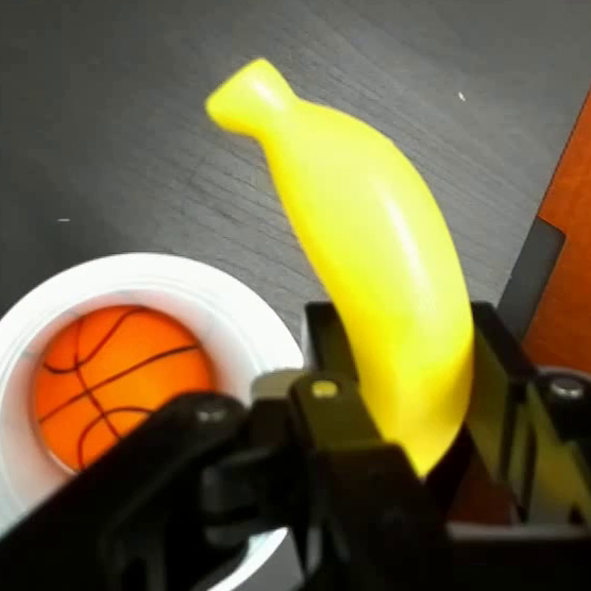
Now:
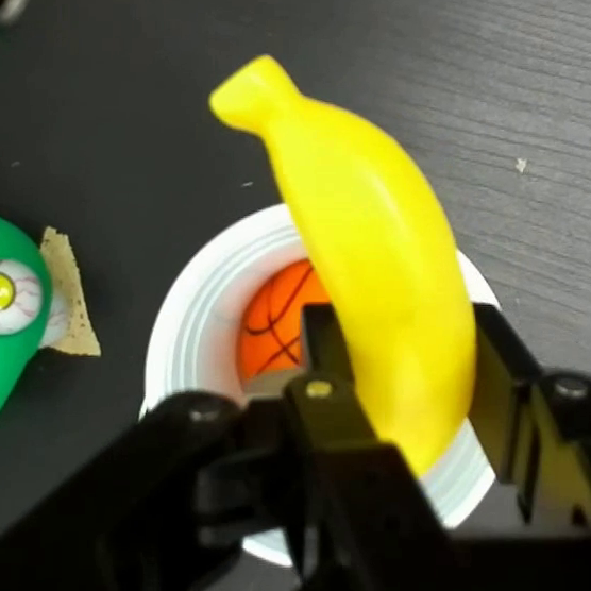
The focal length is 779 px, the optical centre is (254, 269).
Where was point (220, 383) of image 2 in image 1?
[18, 419]
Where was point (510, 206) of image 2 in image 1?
[303, 288]
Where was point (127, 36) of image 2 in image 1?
out of view
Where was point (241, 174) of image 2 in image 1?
[59, 209]
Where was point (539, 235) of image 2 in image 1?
hidden
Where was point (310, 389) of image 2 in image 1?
on the gripper
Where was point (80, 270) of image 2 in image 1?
out of view
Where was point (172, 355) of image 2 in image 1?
out of view
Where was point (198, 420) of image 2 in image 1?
on the gripper
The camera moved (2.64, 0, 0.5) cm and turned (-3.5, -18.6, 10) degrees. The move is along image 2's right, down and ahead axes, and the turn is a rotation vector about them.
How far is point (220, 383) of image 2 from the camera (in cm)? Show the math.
In image 1: (18, 419)
Lens distortion: small
Corrected for the turn = (18, 419) rotated by (3.5, 18.6, -10) degrees = (301, 381)
Parallax in x = 301 − 220 = 81 px
Pixels from centre = 301 − 254 = 47 px
Depth = (focal length × move right − pixels from centre × move ahead) / parallax = (779 × 2.64 − 47 × 0.5) / 81 = (2056.56 − 23.5) / 81 = 2033.06 / 81 = 25.1 cm
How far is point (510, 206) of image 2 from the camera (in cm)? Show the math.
In image 1: (303, 288)
Lens distortion: small
Corrected for the turn = (303, 288) rotated by (3.5, 18.6, -10) degrees = (569, 207)
Parallax in x = 569 − 510 = 59 px
Pixels from centre = 569 − 254 = 315 px
Depth = (focal length × move right − pixels from centre × move ahead) / parallax = (779 × 2.64 − 315 × 0.5) / 59 = (2056.56 − 157.5) / 59 = 1899.06 / 59 = 32.2 cm
